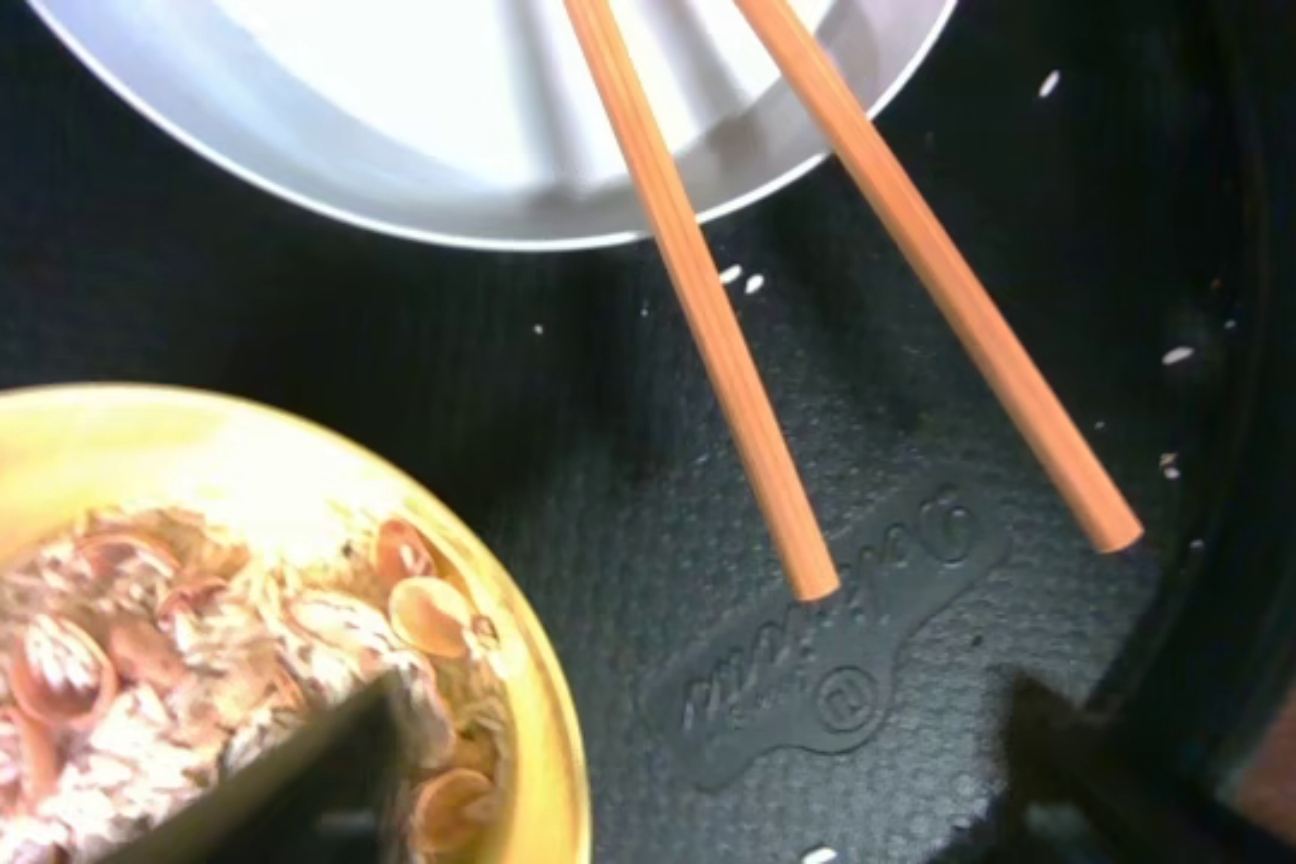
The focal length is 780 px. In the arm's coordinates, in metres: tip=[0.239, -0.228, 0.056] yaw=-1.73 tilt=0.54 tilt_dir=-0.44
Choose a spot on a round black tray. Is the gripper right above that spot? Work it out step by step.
Round black tray: at (1162, 202)
Spot straight below the gripper: (649, 621)
Error right in the image ≈ 0.118 m
Error up in the image ≈ 0.095 m
Image right, in the arm's axes = (cos(yaw), sin(yaw)) = (cos(-1.73), sin(-1.73)) = (-0.159, -0.987)
Image up, in the arm's axes = (-sin(yaw), cos(yaw)) = (0.987, -0.159)
Move = error right × image right + error up × image up = 0.118 × (-0.159, -0.987) + 0.095 × (0.987, -0.159) = (0.075, -0.132) m
Target = tip + move = (0.239, -0.228) + (0.075, -0.132) = (0.314, -0.360) m
Length of the move = √(0.075² + (-0.132)²) = 0.152 m
Lined up (within 0.02 m)? 0.152 ≥ 0.02, so no
